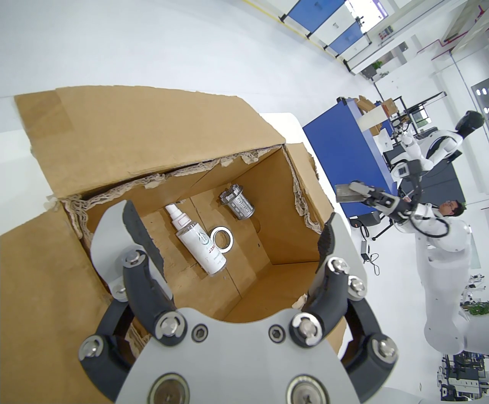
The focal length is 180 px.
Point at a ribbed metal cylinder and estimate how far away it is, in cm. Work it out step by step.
Position in the image: (238, 205)
Opposite edges: (228, 189), (246, 219)
Size in pixels = sqrt((246 - 228)^2 + (219 - 189)^2) = 35 px
Actual size: about 7.1 cm
Distance from the camera = focal length * actual size / size in pixels = 180 * 7.1 / 35 = 36.5 cm
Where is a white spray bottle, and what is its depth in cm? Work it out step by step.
Position in the image: (196, 240)
Opposite edges: (184, 245), (203, 230)
Size in pixels = sqrt((203 - 184)^2 + (245 - 230)^2) = 24 px
Actual size: about 3.8 cm
Distance from the camera = focal length * actual size / size in pixels = 180 * 3.8 / 24 = 28.5 cm
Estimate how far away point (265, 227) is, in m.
0.40
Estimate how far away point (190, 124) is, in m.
0.20
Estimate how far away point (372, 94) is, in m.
5.43
